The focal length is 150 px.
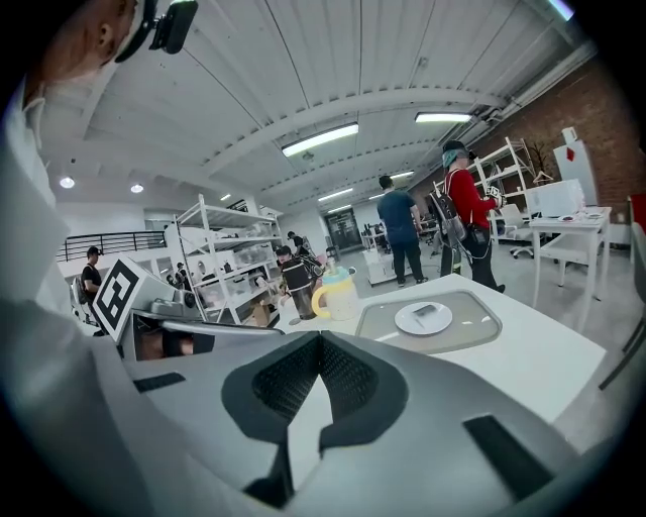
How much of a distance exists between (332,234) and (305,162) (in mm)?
2502

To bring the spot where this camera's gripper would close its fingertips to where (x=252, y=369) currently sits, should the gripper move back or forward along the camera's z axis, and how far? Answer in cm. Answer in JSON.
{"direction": "back", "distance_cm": 5.1}

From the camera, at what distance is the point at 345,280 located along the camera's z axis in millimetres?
501

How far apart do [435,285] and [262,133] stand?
2.611 m

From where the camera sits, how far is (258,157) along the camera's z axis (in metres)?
2.450

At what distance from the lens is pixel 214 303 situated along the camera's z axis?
168.1 centimetres

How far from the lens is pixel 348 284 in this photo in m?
0.504

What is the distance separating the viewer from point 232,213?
2015 millimetres

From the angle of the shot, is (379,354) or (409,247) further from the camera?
(409,247)

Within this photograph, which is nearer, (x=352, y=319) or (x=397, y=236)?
(x=352, y=319)

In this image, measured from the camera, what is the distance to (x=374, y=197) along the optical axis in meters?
4.749

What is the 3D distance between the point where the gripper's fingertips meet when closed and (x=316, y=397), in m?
0.257

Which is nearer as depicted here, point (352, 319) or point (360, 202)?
point (352, 319)

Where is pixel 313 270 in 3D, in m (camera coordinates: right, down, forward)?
(-0.112, 0.192, 2.027)

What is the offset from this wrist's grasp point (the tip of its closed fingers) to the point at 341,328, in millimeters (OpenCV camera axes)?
(71, 181, 353)

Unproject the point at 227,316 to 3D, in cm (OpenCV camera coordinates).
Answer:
(-129.7, 83.8, 182.7)

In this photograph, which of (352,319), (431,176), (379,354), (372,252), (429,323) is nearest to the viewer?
(379,354)

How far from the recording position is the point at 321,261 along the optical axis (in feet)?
7.192

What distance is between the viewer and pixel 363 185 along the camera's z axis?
4685 mm

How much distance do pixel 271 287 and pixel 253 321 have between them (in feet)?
2.057

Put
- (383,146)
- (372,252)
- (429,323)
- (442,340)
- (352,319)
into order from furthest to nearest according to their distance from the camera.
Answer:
(383,146) → (372,252) → (352,319) → (429,323) → (442,340)

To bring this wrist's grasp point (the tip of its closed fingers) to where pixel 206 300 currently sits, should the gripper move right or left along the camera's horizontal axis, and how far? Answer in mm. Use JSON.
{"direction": "left", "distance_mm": 1529}

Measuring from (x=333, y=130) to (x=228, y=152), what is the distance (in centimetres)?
163.8

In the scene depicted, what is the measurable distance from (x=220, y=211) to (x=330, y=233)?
380.7cm

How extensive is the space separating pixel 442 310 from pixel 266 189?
176.25 inches

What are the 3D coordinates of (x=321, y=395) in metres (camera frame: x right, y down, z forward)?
(0.000, 0.273, 0.236)

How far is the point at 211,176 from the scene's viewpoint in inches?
86.78
